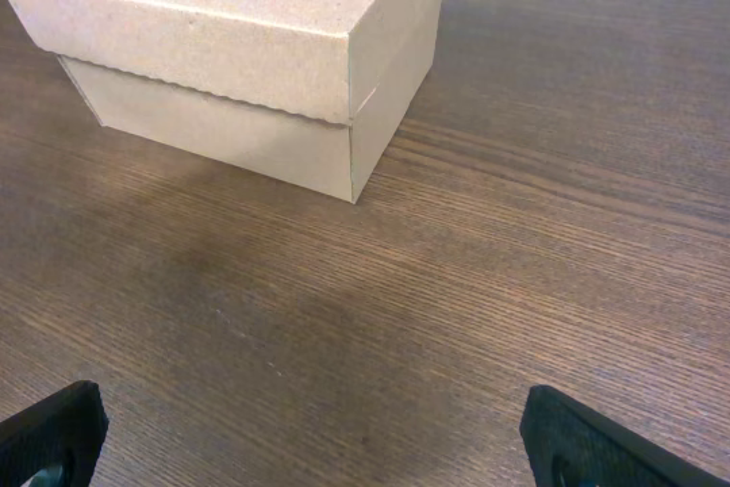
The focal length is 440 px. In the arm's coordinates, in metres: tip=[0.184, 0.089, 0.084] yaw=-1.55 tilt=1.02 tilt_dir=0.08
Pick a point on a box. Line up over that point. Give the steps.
Box: pixel (266, 83)
Going straight down, the gripper lands at: (338, 463)
Gap right in the picture ≈ -0.024 m
Gap up in the picture ≈ 0.143 m
Picture right, in the arm's axes = (cos(yaw), sin(yaw)) = (cos(-1.55), sin(-1.55)) = (0.021, -1.000)
Picture up, in the arm's axes = (-sin(yaw), cos(yaw)) = (1.000, 0.021)
Move = gap right · picture right + gap up · picture up = -0.024 · (0.021, -1.000) + 0.143 · (1.000, 0.021) = (0.142, 0.027) m
New position = tip + move = (0.184, 0.089) + (0.142, 0.027) = (0.326, 0.116) m
Length of the move = √(0.142² + 0.027²) = 0.145 m
Lined up to begin with (within 0.02 m)? 0.145 ≥ 0.02, so no
